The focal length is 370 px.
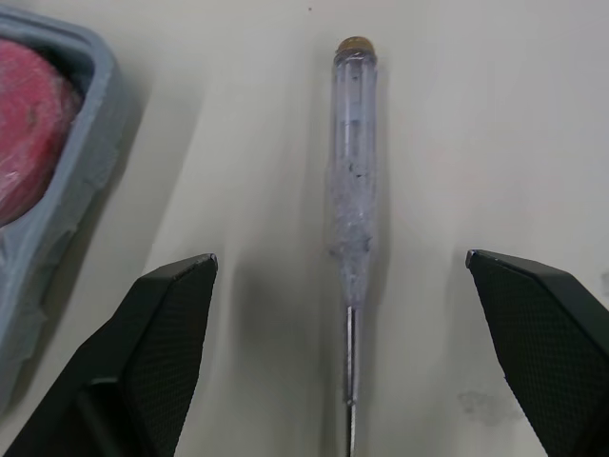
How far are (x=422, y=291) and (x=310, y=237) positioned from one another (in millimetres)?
36

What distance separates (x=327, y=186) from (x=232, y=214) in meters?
0.03

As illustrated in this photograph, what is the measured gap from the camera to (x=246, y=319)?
0.11 metres

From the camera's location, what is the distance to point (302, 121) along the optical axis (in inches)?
4.81

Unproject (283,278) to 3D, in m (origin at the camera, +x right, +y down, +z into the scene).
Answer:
(-0.007, 0.015, 0.109)

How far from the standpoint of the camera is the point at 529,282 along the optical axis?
0.241ft

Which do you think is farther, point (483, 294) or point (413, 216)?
point (413, 216)

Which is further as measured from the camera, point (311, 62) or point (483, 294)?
point (311, 62)

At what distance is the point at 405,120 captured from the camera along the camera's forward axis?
0.397 ft

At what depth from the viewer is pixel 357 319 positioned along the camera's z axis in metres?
0.10

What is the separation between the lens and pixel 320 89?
0.410 feet

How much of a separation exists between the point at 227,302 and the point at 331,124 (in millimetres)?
65

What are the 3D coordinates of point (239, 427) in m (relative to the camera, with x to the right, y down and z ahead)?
(-0.019, 0.053, 0.099)

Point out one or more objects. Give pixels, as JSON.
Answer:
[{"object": "clear screwdriver", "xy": [350, 189]}]

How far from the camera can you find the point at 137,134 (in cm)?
12.0

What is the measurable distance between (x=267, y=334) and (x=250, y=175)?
0.05 meters

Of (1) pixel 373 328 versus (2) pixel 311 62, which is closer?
(1) pixel 373 328

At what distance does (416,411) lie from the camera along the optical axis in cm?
10.0
